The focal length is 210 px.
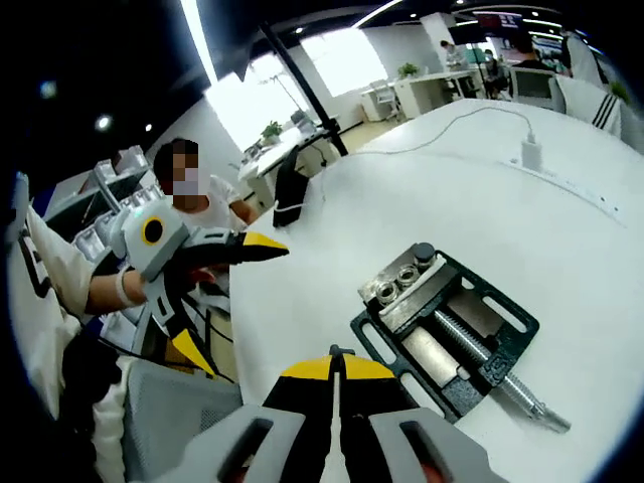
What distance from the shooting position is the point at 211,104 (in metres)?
2.72

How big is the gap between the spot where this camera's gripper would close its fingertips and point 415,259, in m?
0.11

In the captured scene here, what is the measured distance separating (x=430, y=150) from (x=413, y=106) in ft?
10.92

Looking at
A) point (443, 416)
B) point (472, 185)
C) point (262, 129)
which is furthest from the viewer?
point (262, 129)

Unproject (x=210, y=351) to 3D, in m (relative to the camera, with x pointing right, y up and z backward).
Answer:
(-1.061, -0.835, -1.492)

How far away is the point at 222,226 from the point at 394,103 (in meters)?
3.79

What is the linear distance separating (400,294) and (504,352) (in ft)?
0.33

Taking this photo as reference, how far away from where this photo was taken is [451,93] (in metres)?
2.49

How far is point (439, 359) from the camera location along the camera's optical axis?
139 millimetres

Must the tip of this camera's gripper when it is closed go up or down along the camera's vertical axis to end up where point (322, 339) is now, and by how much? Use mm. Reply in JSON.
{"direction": "down", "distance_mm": 37}

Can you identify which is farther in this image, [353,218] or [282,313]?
[353,218]

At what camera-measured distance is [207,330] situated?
165.9 cm

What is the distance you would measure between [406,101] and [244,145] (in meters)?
2.98

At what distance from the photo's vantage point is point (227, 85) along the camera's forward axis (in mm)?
2615

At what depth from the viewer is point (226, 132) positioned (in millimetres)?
3123

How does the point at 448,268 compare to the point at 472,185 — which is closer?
the point at 448,268

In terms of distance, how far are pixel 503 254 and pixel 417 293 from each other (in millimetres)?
128

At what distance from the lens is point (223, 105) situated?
9.233 ft

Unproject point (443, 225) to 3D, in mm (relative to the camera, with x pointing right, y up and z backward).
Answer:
(148, 39, -261)

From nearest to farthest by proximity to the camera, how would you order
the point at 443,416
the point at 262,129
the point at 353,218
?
the point at 443,416
the point at 353,218
the point at 262,129

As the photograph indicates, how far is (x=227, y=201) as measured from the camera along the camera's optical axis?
0.88 meters

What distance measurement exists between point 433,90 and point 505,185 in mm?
3708

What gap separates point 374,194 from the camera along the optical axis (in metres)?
0.40

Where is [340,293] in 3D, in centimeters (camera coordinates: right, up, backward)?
(0.9, -4.9, -27.2)

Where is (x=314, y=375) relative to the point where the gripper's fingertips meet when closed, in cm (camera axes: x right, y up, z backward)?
(-1.2, 1.1, 4.6)

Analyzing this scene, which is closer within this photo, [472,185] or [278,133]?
[472,185]

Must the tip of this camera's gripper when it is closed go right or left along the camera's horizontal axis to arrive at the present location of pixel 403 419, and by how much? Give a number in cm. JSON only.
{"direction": "right", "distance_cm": 1.7}
